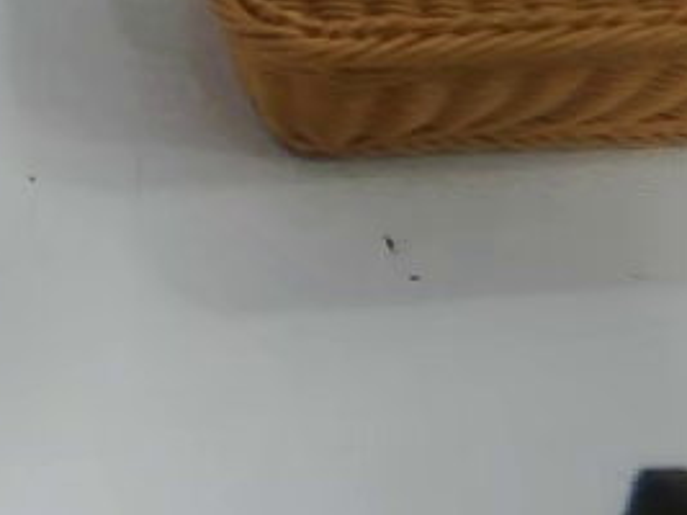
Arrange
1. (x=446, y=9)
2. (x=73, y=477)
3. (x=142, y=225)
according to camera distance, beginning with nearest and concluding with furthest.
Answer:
(x=73, y=477) < (x=142, y=225) < (x=446, y=9)

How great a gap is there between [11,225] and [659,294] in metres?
0.18

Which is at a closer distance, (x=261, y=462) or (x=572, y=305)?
(x=261, y=462)

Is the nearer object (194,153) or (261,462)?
(261,462)

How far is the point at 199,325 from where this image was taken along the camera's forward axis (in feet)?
1.16

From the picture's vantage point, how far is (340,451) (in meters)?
0.34

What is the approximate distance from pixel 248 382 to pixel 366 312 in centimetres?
4.0

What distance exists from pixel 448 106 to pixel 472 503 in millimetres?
107

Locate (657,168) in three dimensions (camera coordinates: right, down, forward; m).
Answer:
(0.093, -0.026, 0.414)

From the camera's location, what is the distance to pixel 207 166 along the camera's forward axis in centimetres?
38.7

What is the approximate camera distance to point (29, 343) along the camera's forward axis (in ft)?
1.12

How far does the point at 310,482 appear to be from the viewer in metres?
0.33

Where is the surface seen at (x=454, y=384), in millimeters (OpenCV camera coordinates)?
(29, 34, 356)

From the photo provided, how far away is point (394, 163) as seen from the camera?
1.308 ft

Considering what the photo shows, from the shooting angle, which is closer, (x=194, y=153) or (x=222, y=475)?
(x=222, y=475)

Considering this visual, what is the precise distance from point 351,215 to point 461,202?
3.3cm

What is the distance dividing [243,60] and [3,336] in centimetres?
9.5

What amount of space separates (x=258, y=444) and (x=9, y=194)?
104 millimetres

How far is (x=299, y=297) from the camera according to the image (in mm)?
364

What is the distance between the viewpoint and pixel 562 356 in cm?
36.7

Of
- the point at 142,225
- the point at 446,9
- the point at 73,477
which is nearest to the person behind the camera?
the point at 73,477

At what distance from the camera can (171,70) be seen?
0.41m

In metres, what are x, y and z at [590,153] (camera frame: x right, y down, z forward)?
(0.073, -0.031, 0.413)
